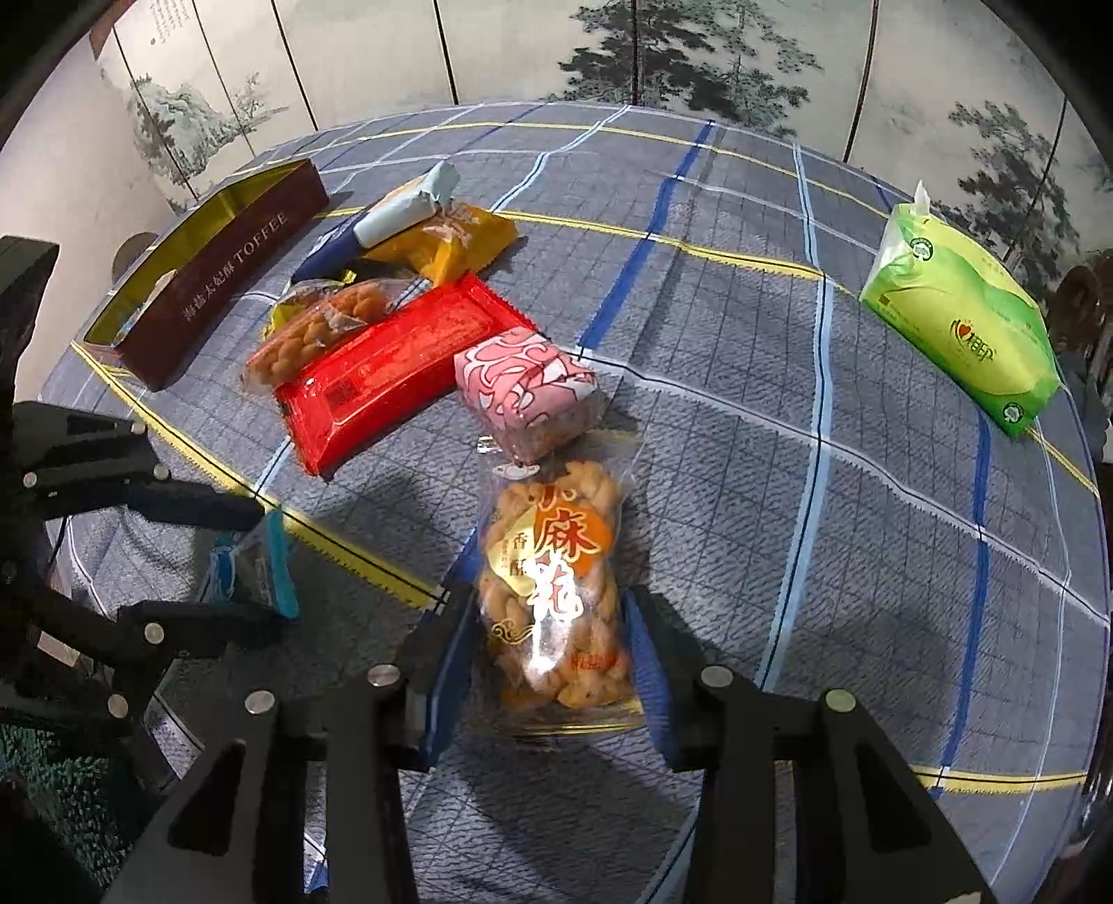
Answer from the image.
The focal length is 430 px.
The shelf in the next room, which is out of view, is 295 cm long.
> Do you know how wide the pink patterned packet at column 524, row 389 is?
Maybe 3.9 cm.
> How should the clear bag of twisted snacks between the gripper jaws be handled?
Grip it gently by its sides so the brittle snacks inside don't get crushed.
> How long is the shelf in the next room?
The shelf is 295 cm long.
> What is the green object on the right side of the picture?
It is a soft pack of tissues.
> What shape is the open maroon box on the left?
It is a long rectangular box.
